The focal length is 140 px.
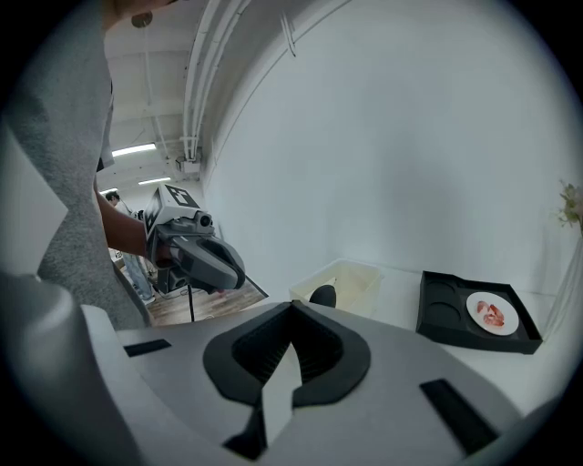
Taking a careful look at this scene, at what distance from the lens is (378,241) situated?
0.477 metres

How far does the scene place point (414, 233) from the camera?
1.209 feet

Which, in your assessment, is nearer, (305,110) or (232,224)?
(305,110)

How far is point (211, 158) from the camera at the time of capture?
2278 mm

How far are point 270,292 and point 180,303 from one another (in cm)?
143.0

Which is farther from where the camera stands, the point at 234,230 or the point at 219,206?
the point at 219,206

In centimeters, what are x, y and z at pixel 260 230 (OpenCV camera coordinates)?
(-30.0, -2.8, 127.8)

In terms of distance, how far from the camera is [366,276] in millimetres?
305

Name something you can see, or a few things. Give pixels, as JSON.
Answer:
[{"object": "remote", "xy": [322, 294]}]

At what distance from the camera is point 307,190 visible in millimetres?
714

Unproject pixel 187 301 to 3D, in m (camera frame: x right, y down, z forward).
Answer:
(-1.529, 0.995, 1.611)

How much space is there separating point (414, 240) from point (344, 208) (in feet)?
0.965

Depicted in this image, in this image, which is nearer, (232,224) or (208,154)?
(232,224)

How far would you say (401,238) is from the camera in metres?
0.406

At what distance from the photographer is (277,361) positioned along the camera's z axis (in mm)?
81

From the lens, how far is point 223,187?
6.374 feet

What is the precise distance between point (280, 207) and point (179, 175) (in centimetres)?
443.1

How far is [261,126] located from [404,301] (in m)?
1.313
